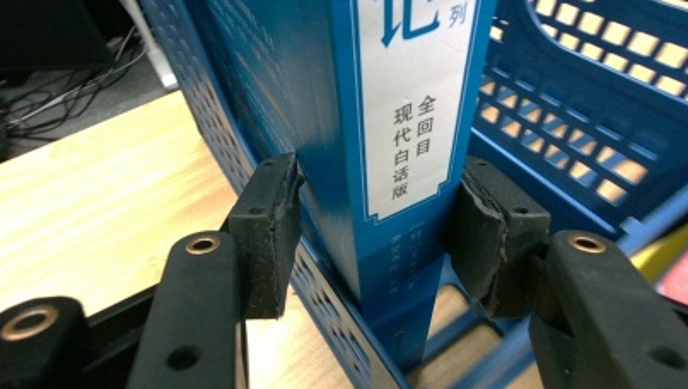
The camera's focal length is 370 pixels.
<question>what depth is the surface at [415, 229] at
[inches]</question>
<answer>3.6 inches or so.</answer>
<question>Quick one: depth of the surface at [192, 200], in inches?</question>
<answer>The surface at [192, 200] sits about 10.2 inches away.</answer>
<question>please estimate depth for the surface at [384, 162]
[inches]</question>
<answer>About 2.8 inches from the camera.</answer>
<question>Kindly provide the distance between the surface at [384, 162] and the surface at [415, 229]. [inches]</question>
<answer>Just about 1.0 inches.</answer>
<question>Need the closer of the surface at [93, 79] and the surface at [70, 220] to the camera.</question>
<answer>The surface at [70, 220] is closer to the camera.</answer>
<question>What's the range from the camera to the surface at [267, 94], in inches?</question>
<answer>Looks like 4.4 inches.</answer>
